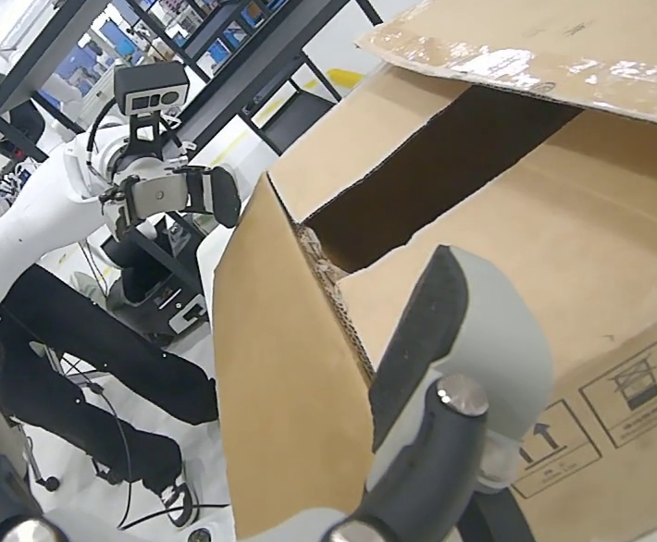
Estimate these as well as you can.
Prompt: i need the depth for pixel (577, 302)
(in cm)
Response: 17.3 cm

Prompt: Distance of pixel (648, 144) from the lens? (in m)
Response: 0.199 m

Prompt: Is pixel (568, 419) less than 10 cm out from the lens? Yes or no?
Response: no

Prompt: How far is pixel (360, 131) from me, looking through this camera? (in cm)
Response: 32.6 cm

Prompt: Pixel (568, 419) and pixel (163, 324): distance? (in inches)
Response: 64.3 in

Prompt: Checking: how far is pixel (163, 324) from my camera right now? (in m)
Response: 1.639 m

